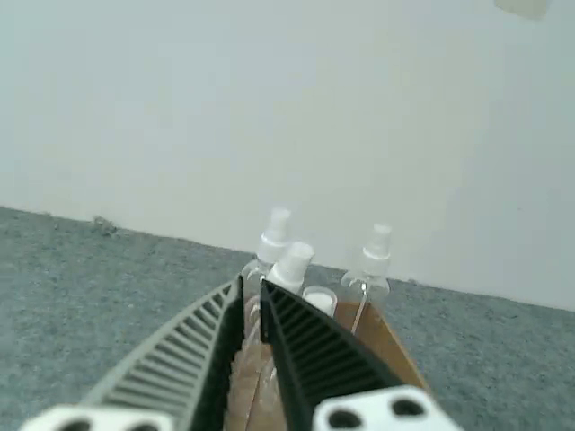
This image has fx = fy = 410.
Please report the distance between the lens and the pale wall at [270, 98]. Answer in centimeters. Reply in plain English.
That's 51.7 cm.
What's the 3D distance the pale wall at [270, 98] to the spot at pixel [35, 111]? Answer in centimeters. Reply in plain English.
Somewhere around 30.9 cm.
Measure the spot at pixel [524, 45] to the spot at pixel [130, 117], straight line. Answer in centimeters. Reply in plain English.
Approximately 48.9 cm.
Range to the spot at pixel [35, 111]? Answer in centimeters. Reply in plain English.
Approximately 53.5 cm.
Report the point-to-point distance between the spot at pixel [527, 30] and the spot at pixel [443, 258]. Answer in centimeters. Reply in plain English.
Roughly 32.3 cm.
